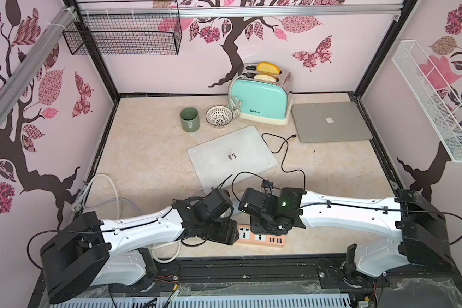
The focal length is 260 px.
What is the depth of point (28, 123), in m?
0.732
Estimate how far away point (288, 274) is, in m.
0.765
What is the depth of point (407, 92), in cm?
86.4
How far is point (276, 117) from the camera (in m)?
1.077
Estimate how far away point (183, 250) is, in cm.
79.3
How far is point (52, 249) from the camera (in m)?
0.447
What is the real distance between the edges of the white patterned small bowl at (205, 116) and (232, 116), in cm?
11.6
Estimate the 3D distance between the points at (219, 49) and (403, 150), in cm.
83.3
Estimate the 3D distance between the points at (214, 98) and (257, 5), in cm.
45.5
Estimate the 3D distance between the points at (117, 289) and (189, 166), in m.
0.432
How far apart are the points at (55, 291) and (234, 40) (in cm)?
94.5
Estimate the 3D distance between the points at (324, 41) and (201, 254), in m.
0.934
